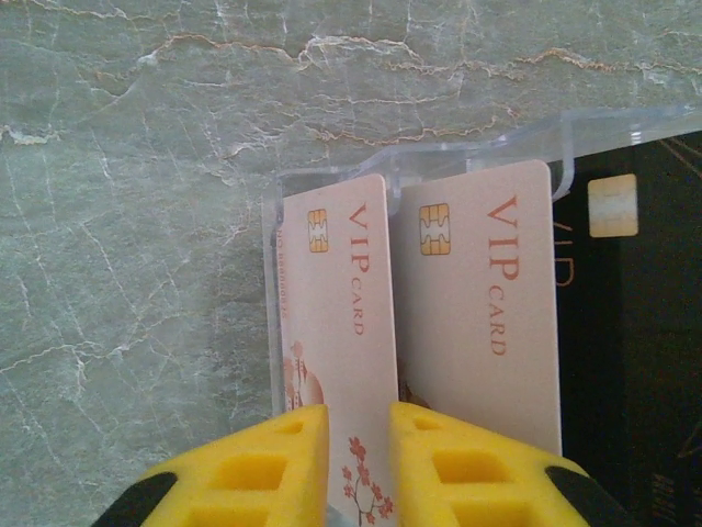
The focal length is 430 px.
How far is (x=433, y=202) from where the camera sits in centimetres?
8.7

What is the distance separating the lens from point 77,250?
0.129 m

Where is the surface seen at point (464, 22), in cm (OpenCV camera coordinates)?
(3.8, -8.2, 14.7)

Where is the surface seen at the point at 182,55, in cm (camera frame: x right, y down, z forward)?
(-5.4, -6.4, 13.3)

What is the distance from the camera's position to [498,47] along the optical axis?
0.488 feet

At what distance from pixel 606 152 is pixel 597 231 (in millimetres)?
13

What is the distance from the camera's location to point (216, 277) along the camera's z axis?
0.444ft

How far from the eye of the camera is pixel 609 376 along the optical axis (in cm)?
7.4

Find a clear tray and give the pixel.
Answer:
(527, 136)

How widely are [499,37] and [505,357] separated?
122 millimetres

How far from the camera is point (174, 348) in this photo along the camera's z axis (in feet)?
0.439

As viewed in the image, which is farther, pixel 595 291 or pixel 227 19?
pixel 227 19

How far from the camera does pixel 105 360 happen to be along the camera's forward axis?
13.1cm

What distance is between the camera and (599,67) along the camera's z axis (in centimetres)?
15.5

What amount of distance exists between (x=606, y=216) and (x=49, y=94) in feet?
0.495

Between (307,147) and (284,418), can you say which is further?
(307,147)

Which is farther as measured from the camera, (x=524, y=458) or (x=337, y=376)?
(x=337, y=376)

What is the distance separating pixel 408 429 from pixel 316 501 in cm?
2.0

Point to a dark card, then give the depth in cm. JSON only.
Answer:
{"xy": [631, 331], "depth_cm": 7.0}
